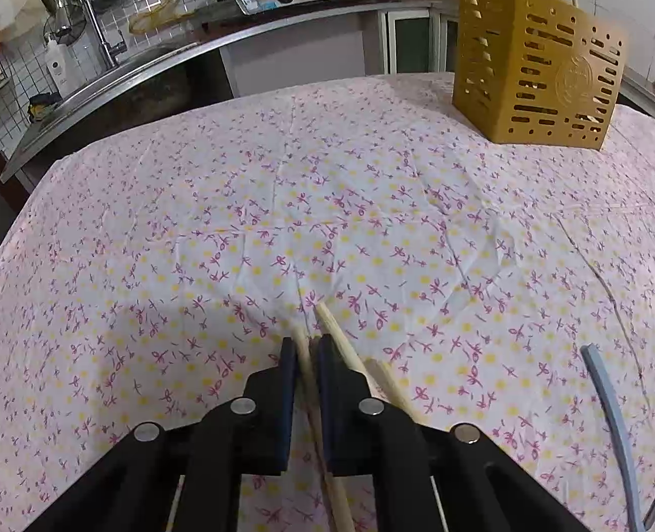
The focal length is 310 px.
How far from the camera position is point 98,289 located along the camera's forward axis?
0.146 m

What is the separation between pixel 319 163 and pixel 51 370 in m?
0.207

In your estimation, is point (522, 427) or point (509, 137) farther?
point (509, 137)

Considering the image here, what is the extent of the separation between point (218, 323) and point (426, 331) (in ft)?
0.291

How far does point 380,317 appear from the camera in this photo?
12.6cm

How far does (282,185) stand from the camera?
7.07 inches

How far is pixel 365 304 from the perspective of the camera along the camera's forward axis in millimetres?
130

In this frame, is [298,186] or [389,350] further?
[298,186]

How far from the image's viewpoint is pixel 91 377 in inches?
4.47

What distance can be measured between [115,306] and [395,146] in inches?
7.77

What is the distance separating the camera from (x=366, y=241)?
15.0cm

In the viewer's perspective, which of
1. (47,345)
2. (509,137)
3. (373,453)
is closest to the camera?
(373,453)

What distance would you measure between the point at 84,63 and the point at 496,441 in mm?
1376

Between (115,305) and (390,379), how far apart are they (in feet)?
0.469

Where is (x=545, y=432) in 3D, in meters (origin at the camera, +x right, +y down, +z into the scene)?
(0.090, 0.066, 0.089)

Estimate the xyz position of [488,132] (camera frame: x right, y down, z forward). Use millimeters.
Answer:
(126, -103, 202)

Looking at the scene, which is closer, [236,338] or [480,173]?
[236,338]

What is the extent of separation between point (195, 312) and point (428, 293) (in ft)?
0.347

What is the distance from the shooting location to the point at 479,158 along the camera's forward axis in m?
0.185

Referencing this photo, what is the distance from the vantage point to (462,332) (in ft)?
0.390

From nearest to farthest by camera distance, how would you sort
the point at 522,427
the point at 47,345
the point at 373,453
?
1. the point at 373,453
2. the point at 522,427
3. the point at 47,345

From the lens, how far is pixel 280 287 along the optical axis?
138 mm

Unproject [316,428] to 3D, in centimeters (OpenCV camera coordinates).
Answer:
(-0.3, 5.8, 10.0)
